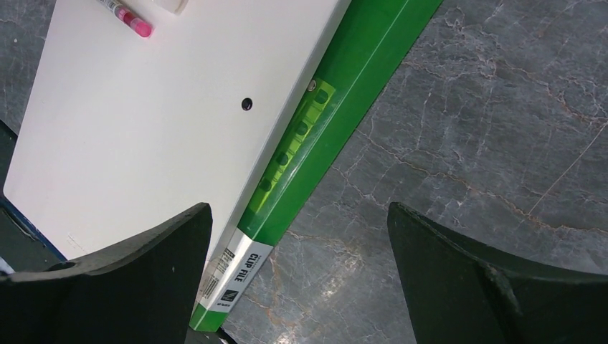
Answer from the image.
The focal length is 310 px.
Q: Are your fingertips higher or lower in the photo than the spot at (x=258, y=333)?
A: higher
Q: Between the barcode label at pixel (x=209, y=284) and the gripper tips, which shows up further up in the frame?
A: the gripper tips
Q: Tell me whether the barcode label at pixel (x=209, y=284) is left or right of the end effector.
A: left
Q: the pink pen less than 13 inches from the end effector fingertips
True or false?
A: true
